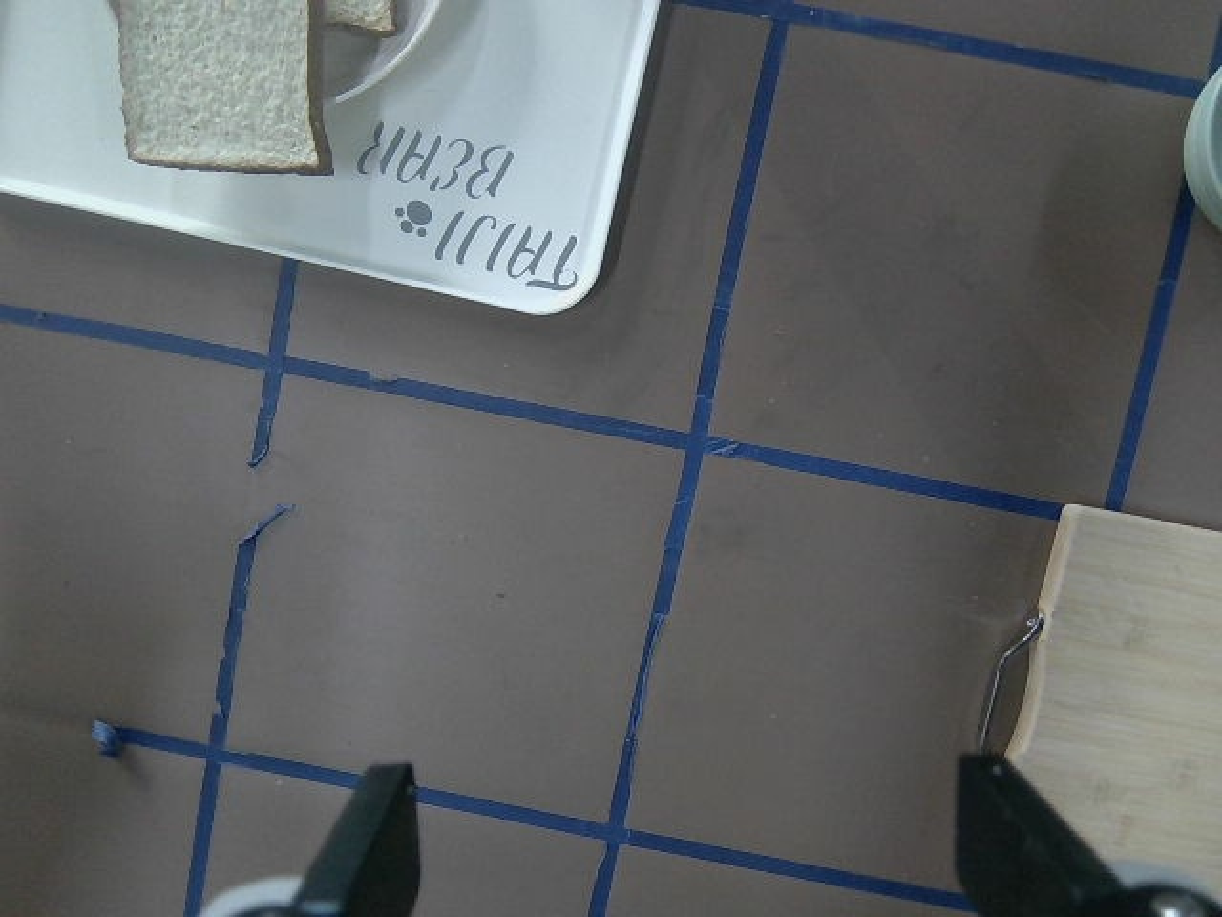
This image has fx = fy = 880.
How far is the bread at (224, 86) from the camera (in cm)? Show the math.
True size ≈ 9.9 cm
Opposite edges: (123, 86), (319, 86)
Size in pixels = 319 − 123 = 196 px
Distance = focal length × true size ÷ size in pixels = 880 × 9.9 ÷ 196 = 44.4 cm
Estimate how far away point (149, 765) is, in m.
0.533
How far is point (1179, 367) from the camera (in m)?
0.489
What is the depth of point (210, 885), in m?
0.540
